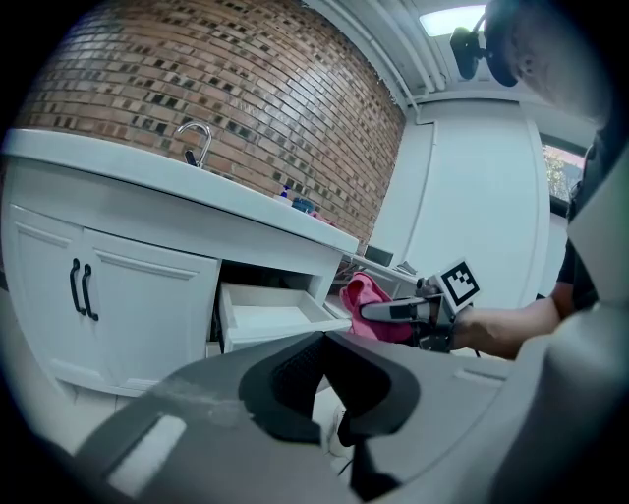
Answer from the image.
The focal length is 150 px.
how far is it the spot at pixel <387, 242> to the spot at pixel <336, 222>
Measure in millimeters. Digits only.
522
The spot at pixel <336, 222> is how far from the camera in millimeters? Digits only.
1045
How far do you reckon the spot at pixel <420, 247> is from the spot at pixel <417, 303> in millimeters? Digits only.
1065
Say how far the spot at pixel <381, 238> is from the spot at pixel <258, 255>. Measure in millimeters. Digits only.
1193
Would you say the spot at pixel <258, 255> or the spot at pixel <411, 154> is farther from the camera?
spot at pixel <411, 154>
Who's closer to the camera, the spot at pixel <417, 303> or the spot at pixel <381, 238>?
spot at pixel <417, 303>
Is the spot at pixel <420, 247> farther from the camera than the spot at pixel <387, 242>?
Nope
